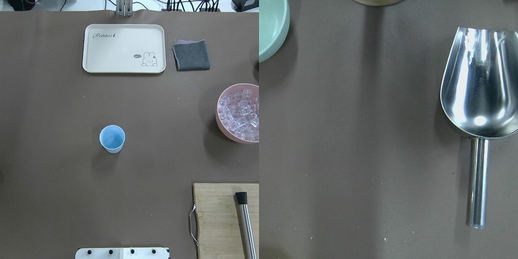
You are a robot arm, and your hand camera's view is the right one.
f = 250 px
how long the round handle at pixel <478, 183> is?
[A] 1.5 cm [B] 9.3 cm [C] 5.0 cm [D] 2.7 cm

B

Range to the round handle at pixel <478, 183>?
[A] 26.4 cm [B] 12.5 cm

A

